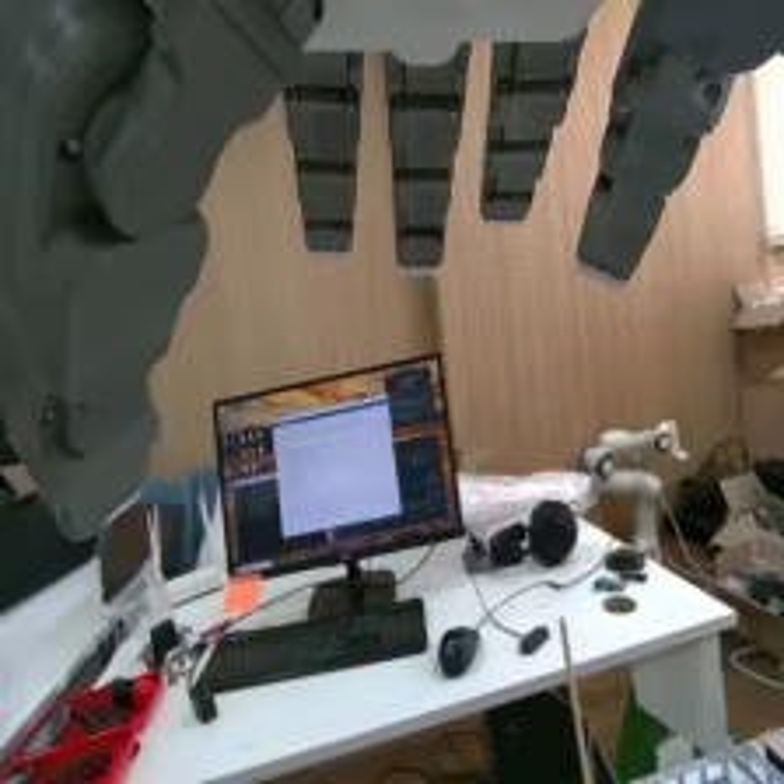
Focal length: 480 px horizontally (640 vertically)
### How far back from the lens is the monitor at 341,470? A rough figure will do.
approximately 107 centimeters

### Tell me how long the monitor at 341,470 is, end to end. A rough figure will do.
approximately 52 centimeters

